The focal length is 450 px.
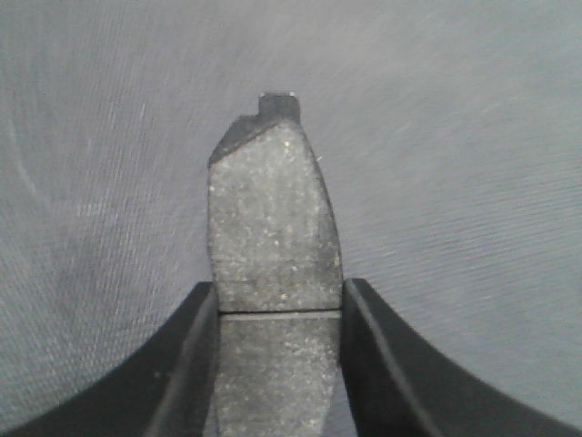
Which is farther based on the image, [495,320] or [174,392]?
[495,320]

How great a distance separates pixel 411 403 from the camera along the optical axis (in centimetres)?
6.6

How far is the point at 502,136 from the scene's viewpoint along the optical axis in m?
0.239

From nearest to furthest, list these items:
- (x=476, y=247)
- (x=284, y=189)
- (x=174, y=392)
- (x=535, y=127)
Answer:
(x=174, y=392)
(x=284, y=189)
(x=476, y=247)
(x=535, y=127)

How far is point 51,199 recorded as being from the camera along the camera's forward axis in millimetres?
159

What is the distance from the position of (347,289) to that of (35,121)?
0.126 meters

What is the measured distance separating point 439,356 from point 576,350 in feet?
0.661

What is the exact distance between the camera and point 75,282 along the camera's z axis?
15.7cm

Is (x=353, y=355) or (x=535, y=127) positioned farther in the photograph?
(x=535, y=127)

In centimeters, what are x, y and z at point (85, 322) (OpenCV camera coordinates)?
(-6.7, 4.3, 15.6)

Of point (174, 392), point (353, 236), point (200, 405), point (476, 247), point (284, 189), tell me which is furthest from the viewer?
point (476, 247)

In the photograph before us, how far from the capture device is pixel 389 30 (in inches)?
8.87

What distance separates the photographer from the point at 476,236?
0.222 meters

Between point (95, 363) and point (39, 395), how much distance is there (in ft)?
0.062

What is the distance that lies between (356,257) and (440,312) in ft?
0.162

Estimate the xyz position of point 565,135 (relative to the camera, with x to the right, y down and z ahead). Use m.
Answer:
(0.161, -0.036, 0.256)

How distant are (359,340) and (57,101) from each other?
0.136 m

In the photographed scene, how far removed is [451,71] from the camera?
234mm

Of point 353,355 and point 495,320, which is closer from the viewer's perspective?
point 353,355

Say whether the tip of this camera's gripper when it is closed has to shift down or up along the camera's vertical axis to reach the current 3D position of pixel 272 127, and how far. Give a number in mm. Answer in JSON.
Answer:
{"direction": "up", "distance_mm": 49}

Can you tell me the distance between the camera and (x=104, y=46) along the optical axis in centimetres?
17.5

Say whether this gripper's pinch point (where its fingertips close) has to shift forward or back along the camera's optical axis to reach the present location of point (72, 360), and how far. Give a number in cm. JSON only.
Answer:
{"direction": "forward", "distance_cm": 3.2}

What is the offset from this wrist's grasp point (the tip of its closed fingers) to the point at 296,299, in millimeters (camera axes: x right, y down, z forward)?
(4, -4, -3)

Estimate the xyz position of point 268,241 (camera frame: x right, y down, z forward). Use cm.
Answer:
(-0.3, 1.1, 11.4)

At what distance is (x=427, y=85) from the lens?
0.746 feet

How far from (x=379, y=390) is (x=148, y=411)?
0.143 ft

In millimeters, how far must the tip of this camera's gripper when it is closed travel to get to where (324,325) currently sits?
12
